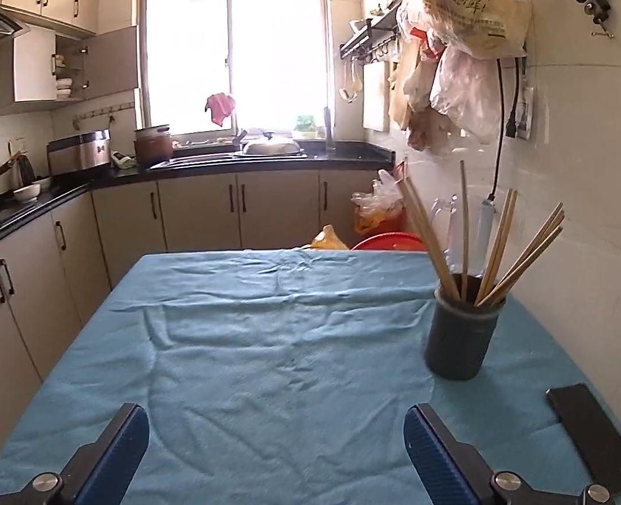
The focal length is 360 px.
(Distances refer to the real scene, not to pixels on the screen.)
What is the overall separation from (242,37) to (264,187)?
3.569 feet

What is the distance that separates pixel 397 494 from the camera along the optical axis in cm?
23.2

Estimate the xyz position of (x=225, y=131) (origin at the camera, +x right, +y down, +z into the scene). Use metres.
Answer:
(-0.499, -0.752, 2.044)

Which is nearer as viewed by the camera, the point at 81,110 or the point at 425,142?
the point at 425,142

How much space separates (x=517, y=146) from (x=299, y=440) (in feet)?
2.479

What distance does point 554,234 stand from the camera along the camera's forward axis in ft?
1.045

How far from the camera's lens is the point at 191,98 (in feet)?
6.451

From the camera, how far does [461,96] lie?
753mm

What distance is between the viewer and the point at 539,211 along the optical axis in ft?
2.073

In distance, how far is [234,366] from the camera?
0.380 meters

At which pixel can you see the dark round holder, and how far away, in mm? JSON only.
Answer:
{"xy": [465, 330], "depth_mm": 342}

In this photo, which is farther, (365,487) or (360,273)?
(360,273)

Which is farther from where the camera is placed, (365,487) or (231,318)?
(231,318)

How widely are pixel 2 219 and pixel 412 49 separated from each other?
5.061 feet

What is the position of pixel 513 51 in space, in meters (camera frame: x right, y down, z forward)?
(0.424, -0.434, 0.563)

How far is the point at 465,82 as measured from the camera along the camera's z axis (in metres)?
0.742

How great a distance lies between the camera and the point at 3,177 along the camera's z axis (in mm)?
1284

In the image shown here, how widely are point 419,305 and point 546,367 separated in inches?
8.60

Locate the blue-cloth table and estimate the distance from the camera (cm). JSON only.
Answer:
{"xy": [269, 387], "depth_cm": 35.0}

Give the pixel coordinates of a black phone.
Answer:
(595, 439)
